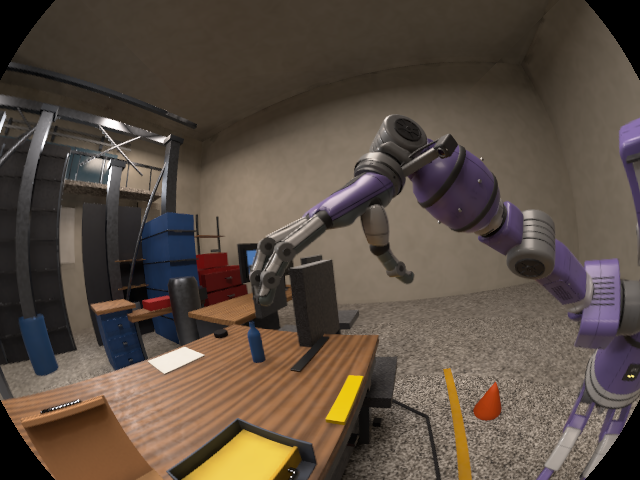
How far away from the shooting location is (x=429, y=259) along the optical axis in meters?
4.228

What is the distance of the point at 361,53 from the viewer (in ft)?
12.634

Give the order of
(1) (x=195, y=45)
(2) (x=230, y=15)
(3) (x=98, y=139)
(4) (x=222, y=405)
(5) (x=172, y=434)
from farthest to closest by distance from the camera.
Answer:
(3) (x=98, y=139)
(1) (x=195, y=45)
(2) (x=230, y=15)
(4) (x=222, y=405)
(5) (x=172, y=434)

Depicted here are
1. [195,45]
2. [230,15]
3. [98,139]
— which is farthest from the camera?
[98,139]

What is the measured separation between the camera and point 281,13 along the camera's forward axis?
2499 millimetres

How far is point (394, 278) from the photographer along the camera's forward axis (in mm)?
4519

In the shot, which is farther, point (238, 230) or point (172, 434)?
point (238, 230)

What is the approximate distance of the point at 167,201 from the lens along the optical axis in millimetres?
3326

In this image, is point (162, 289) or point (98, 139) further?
point (98, 139)

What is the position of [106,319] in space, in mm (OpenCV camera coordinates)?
(-2624, 977, 1578)

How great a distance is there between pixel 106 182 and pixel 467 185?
265.20 inches

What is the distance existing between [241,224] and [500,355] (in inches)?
256.46

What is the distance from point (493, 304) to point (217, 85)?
806.9 centimetres

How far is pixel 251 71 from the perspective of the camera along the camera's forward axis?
4117 millimetres

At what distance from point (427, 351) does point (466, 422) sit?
1.254 meters

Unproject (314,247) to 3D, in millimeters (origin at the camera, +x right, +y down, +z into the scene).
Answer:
(-134, 182, 5229)

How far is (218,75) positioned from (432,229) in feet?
21.015

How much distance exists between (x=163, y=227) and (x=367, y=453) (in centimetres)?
381.1

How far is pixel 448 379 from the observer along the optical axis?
1.467 meters

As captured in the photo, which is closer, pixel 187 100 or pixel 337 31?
pixel 337 31

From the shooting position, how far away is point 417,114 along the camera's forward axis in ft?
13.817

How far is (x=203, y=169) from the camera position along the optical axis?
6.892 metres

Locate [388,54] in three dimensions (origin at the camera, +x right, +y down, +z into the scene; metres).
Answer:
(1.732, -4.691, 3.825)
